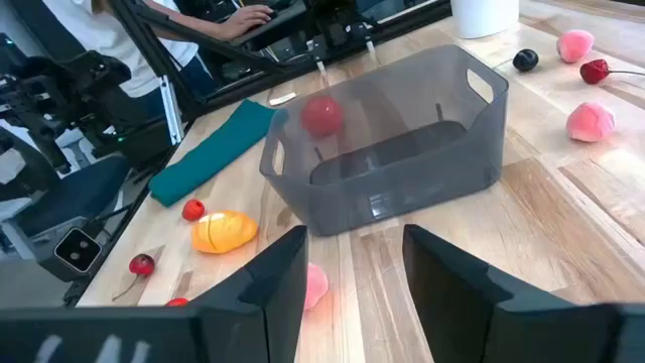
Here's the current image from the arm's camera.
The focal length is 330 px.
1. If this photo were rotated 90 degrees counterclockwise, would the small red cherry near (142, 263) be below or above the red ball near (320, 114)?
below
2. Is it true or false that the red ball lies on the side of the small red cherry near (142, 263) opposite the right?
false
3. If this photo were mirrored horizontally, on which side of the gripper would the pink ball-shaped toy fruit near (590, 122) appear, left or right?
left
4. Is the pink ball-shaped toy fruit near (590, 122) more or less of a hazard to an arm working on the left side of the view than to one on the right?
less
